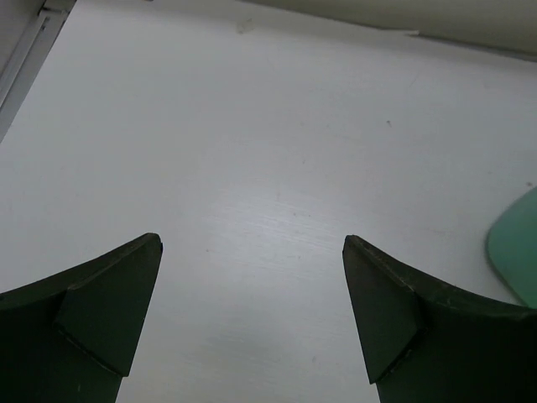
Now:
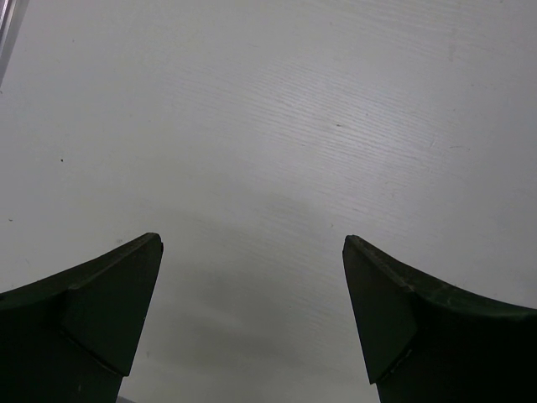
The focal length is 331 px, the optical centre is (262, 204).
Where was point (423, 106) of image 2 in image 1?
[264, 231]
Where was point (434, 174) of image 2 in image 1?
[278, 277]
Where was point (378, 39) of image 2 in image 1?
[229, 191]
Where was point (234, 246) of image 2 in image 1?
hidden
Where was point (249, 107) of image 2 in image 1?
hidden
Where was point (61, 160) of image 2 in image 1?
out of view
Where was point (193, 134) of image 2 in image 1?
hidden
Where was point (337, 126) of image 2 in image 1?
[206, 251]
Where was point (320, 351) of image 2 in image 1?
out of view
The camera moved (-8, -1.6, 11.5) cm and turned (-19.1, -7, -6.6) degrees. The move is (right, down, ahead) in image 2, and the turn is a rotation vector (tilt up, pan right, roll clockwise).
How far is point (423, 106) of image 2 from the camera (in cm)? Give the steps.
In image 1: (264, 231)
Lens distortion: small
With the camera's turn undone = (264, 231) rotated by (19.1, 7, 6.6) degrees = (309, 121)
Disparity in x = 309 − 423 = -114 px
Pixels from centre = 309 − 262 = 47 px
Depth = (focal length × move right − pixels from centre × move ahead) / disparity = (331 × (-8) − 47 × 11.5) / (-114) = (-2648 − 540.5) / (-114) = -3188.5 / (-114) = 28.0 cm
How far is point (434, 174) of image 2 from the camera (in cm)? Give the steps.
In image 1: (278, 277)
Lens distortion: small
With the camera's turn undone = (278, 277) rotated by (19.1, 7, 6.6) degrees = (316, 169)
Disparity in x = 316 − 434 = -118 px
Pixels from centre = 316 − 262 = 54 px
Depth = (focal length × move right − pixels from centre × move ahead) / disparity = (331 × (-8) − 54 × 11.5) / (-118) = (-2648 − 621) / (-118) = -3269 / (-118) = 27.7 cm
